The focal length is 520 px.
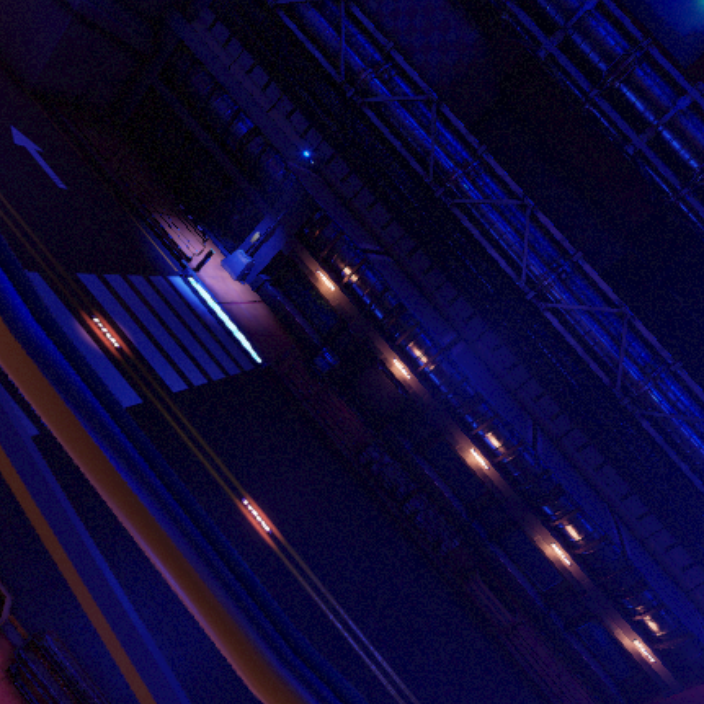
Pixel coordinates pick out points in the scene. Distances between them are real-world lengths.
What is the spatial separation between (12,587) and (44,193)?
13.4 metres

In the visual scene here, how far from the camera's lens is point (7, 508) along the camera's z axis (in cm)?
882

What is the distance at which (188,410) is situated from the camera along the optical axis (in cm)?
1465

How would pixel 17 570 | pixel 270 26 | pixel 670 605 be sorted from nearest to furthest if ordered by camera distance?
pixel 17 570, pixel 670 605, pixel 270 26

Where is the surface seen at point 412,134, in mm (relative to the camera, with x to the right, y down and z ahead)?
(2160, -7765, 20004)

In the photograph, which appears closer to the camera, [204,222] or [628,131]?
[628,131]

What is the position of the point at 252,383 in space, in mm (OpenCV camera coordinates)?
(-3570, 1185, 18491)

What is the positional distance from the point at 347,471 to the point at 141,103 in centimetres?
1921

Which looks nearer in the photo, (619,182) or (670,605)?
(670,605)

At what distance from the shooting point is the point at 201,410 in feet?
49.6

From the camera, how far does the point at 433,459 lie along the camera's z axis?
23268 millimetres

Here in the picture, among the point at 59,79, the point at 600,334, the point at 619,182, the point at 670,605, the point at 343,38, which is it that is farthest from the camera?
the point at 619,182

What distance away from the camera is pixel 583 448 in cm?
2072

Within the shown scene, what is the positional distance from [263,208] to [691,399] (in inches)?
729

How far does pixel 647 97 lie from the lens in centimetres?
2090

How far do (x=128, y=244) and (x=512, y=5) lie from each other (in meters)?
17.1

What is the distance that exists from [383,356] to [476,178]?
7757 millimetres

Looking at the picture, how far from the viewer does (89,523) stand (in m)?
9.78

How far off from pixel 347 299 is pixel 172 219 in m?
8.21

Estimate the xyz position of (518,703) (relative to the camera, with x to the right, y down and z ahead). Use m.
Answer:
(5.65, 11.95, 16.80)

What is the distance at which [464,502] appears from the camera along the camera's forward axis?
22.9 m

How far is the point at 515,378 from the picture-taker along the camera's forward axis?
2116cm

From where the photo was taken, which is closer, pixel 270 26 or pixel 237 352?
pixel 237 352
